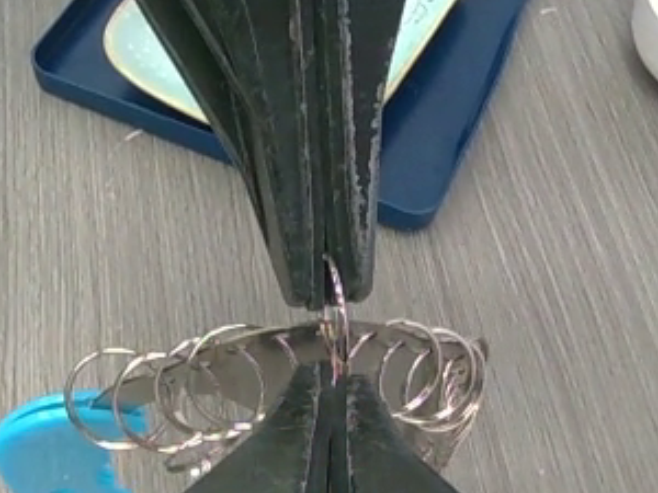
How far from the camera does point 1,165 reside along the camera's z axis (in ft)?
1.300

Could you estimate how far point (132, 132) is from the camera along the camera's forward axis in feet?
1.362

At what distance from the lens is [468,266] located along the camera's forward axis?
0.399 metres

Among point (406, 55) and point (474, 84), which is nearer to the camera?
point (406, 55)

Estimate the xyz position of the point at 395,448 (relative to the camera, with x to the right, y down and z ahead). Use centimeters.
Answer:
(0.8, 2.5, 10.4)

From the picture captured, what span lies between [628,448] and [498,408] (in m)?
0.058

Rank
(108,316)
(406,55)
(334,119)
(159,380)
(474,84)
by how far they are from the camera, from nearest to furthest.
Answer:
(334,119) < (159,380) < (108,316) < (406,55) < (474,84)

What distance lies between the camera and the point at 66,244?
379mm

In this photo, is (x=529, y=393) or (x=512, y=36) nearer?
(x=529, y=393)

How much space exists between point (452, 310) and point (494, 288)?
0.024 metres

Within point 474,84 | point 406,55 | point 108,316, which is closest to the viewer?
point 108,316

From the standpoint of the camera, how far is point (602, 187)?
0.434 meters

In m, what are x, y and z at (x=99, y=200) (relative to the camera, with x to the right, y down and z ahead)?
(-0.104, -0.021, 0.393)

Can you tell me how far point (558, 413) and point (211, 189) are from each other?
186 mm

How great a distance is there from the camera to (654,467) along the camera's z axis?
1.176ft

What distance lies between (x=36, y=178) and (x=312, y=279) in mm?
275

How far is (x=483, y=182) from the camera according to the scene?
0.426 m

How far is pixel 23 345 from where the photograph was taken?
0.352 meters

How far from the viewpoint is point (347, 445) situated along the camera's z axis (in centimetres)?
10.4

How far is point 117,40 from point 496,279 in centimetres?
21.0

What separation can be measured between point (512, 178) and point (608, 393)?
0.117 metres

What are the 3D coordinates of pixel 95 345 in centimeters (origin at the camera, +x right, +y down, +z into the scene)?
(-9.7, 4.1, 35.6)

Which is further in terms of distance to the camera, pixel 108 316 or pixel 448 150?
pixel 448 150
